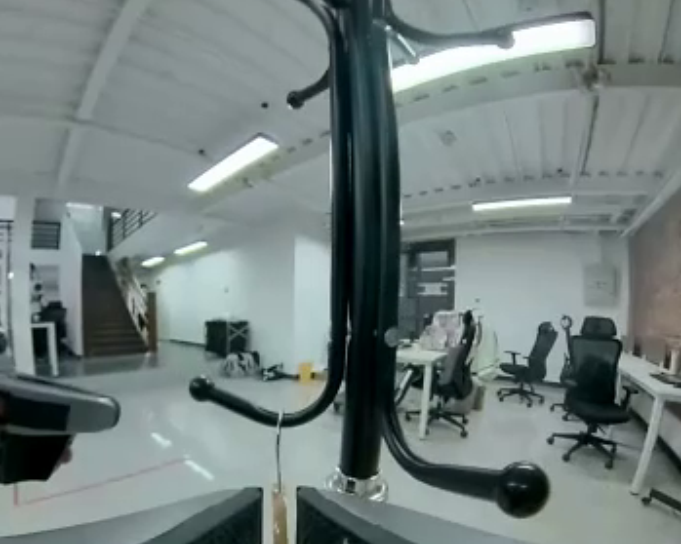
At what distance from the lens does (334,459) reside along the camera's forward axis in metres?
1.949

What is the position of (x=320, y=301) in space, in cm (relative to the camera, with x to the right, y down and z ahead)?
(-32.3, 49.0, 503.3)

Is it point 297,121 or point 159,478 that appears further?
point 297,121

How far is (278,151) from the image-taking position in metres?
3.201

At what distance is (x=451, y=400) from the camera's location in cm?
296.0

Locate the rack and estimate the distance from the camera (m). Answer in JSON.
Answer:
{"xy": [365, 242], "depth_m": 0.210}

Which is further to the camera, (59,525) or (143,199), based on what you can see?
(143,199)

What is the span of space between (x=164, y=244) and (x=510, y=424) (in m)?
6.119

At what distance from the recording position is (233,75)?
79.95 inches

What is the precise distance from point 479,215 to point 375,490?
5.313m

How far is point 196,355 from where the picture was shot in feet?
16.830

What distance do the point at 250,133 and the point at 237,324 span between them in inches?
128.52

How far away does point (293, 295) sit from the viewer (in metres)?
4.616

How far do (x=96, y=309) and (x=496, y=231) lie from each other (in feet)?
24.732

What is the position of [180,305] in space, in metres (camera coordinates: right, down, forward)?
(-3.435, 0.607, 5.745)

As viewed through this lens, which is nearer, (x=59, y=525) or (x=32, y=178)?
(x=59, y=525)

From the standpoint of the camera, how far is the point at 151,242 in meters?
5.103

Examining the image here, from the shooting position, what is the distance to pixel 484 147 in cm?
316.2
